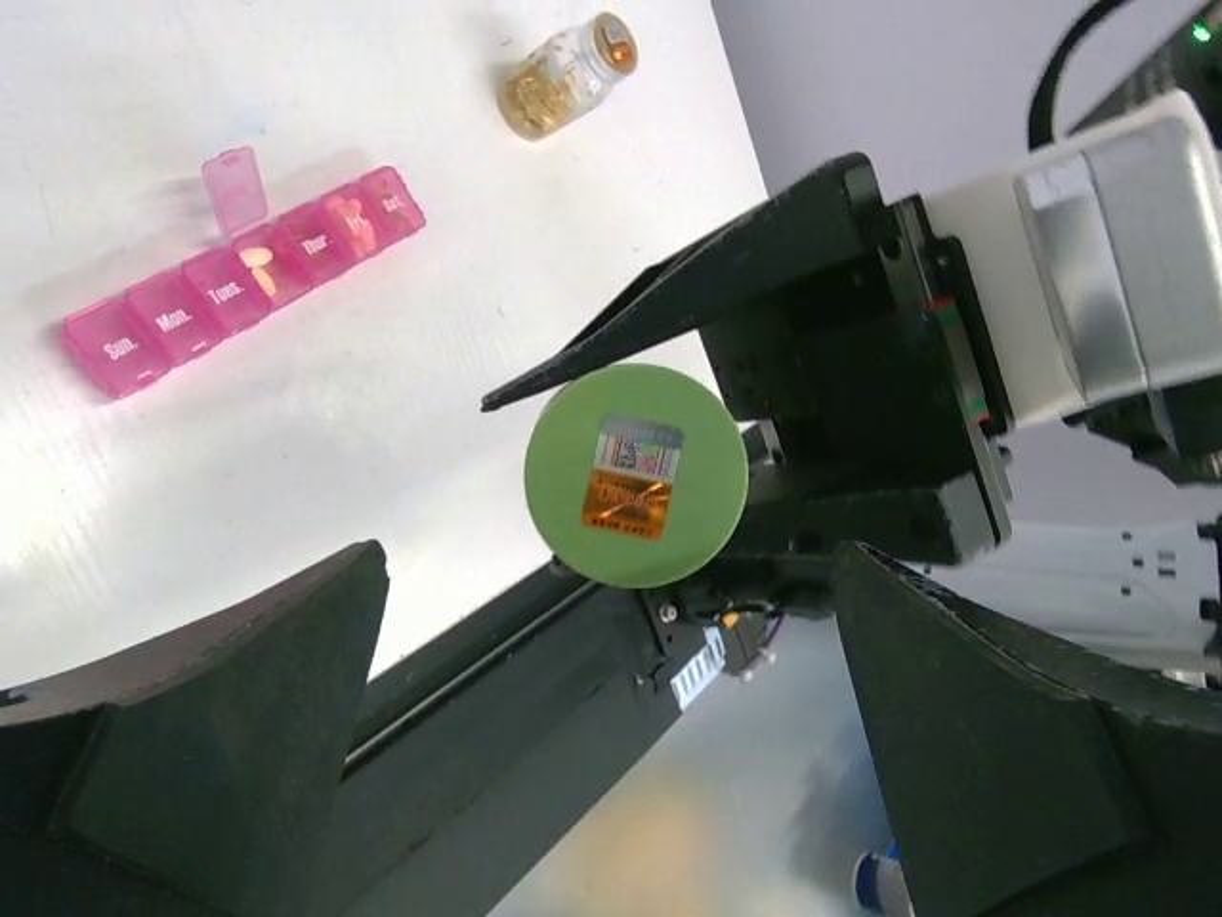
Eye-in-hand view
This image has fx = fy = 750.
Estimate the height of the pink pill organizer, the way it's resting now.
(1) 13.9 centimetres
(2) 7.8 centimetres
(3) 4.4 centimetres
(3) 4.4 centimetres
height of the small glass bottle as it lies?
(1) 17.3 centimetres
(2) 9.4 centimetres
(2) 9.4 centimetres
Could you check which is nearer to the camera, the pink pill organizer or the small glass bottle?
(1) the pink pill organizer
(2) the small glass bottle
(1) the pink pill organizer
